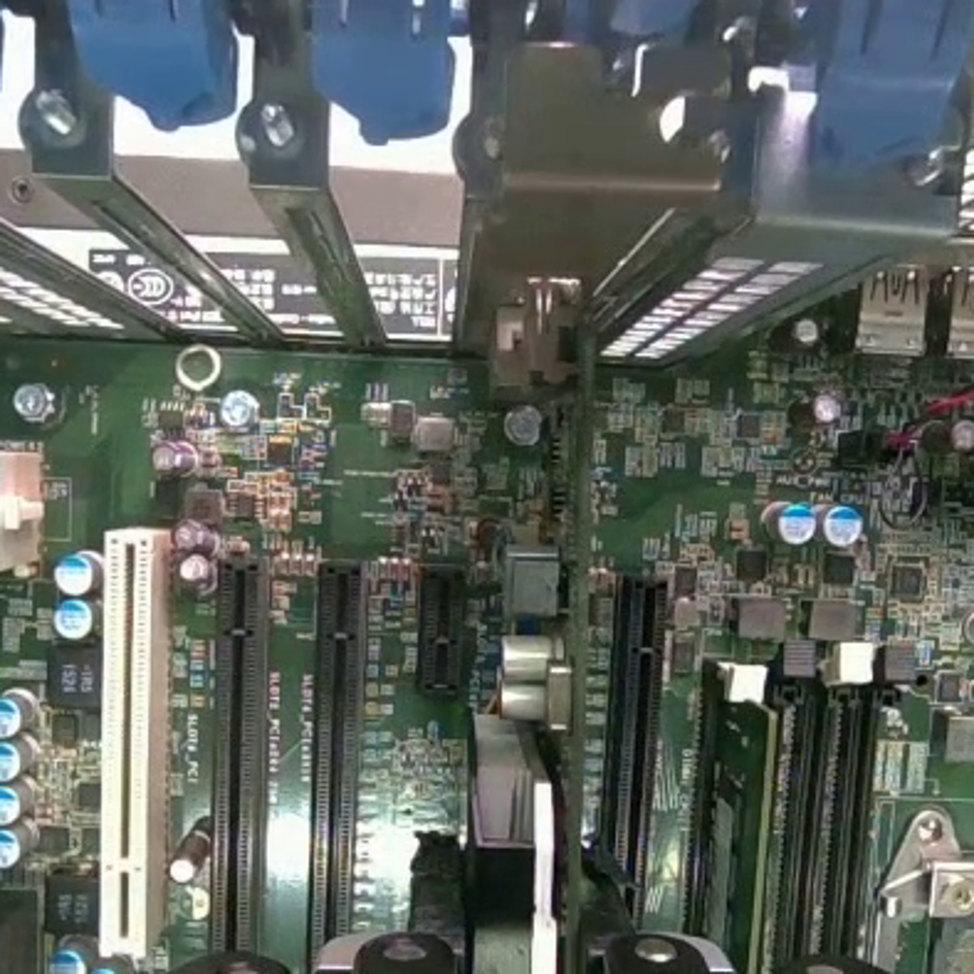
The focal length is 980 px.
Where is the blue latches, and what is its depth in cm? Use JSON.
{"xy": [149, 28], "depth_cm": 7.6}
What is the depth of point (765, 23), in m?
0.086
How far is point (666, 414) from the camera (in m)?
0.201
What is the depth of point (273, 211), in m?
0.102
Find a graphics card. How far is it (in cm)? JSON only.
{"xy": [515, 886], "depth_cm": 12.9}
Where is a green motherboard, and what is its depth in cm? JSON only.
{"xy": [297, 463], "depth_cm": 20.0}
